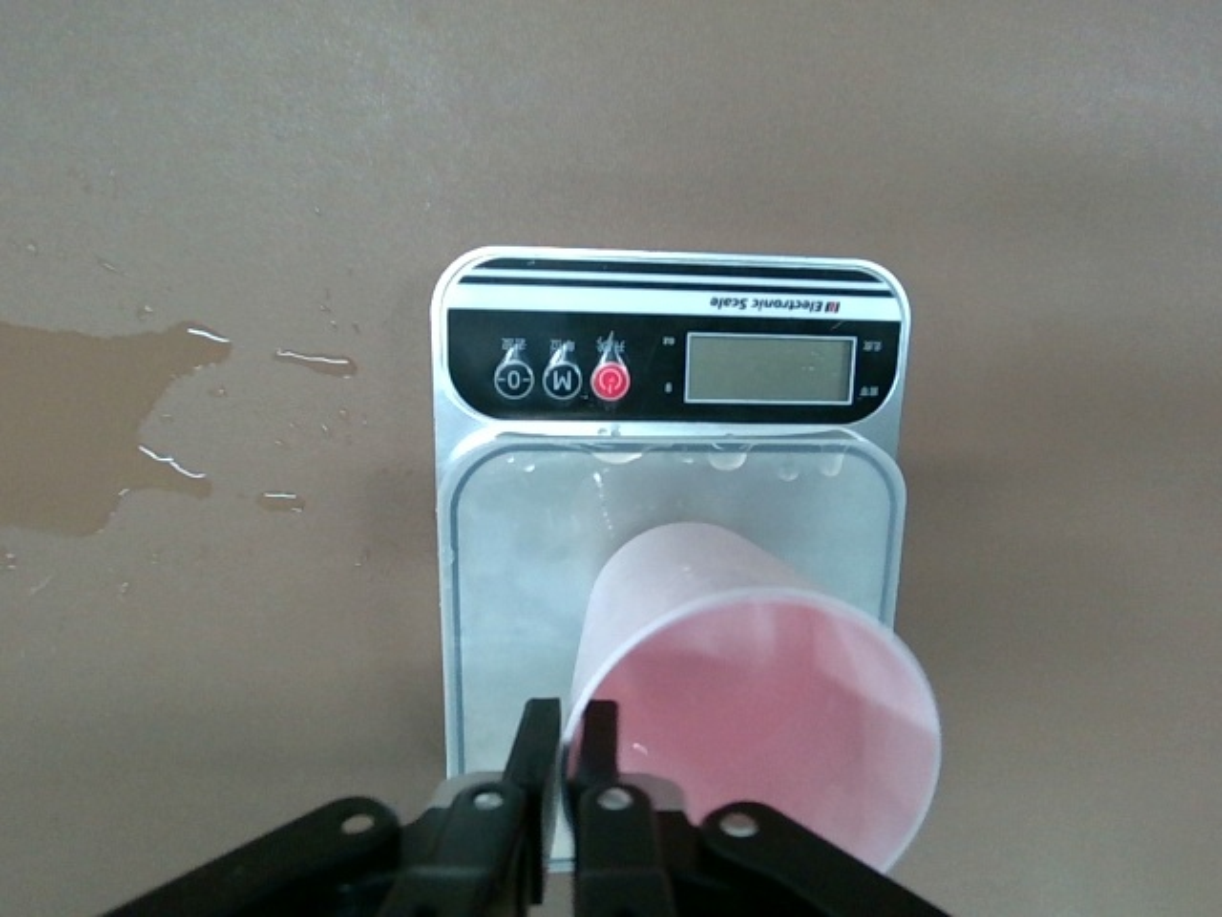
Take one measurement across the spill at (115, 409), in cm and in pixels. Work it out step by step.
Real size ≈ 5.5 cm
Opposite edges: (115, 339), (115, 509)
Apparent size = 509 − 339 = 170 px
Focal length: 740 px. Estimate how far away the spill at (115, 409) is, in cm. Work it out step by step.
Depth = focal length × real size / apparent size = 740 × 5.5 / 170 = 23.9 cm
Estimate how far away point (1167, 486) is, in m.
0.280
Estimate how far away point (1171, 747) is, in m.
0.307
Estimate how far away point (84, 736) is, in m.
0.254
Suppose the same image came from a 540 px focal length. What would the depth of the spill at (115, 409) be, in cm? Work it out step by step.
Depth = focal length × real size / apparent size = 540 × 5.5 / 170 = 17.5 cm
